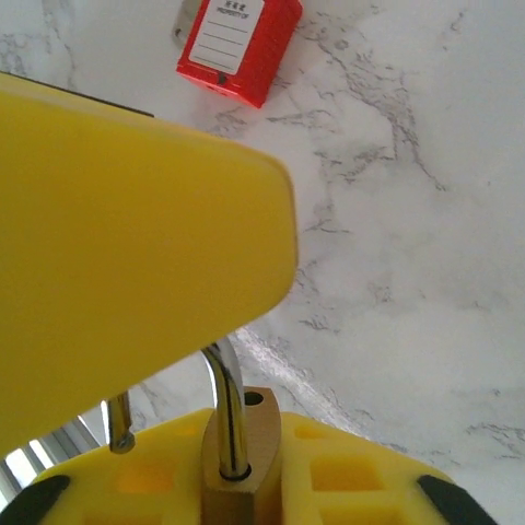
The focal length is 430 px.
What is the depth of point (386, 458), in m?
0.069
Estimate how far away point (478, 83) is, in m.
0.149
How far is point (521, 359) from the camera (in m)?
0.142
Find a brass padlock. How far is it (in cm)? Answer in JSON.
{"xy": [241, 465], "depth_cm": 6.8}
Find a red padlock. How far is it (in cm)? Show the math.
Location: (237, 45)
Opposite edges: (194, 19), (282, 56)
Span in pixels = sqrt((282 - 194)^2 + (56 - 19)^2) = 95 px
True span ≈ 4.1 cm
Distance from the camera = focal length * true span / span in pixels = 430 * 4.1 / 95 = 18.6 cm
